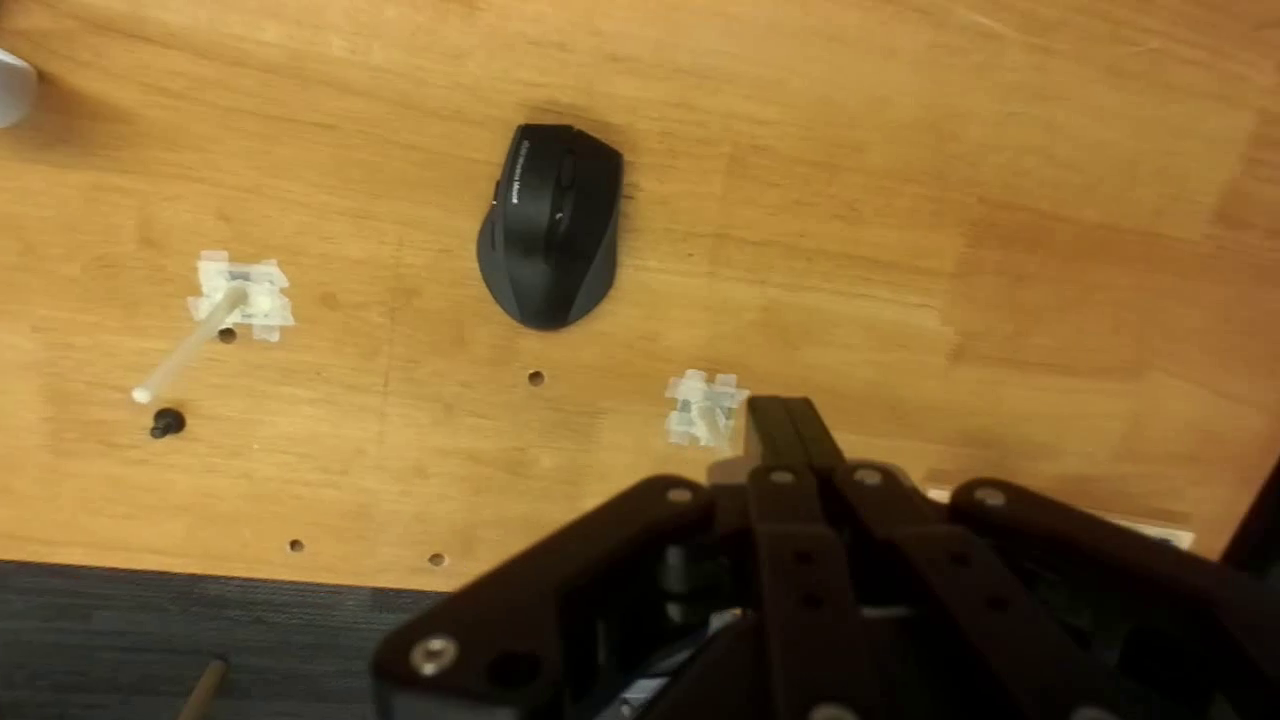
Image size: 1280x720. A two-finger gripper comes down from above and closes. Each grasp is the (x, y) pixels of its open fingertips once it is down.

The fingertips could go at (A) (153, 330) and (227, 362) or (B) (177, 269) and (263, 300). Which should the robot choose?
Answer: A

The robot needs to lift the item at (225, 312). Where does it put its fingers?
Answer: [[155, 330], [228, 360]]

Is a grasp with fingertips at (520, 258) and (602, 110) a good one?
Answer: No

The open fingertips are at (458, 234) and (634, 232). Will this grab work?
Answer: Yes

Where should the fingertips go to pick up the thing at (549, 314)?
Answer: [[460, 235], [634, 224]]

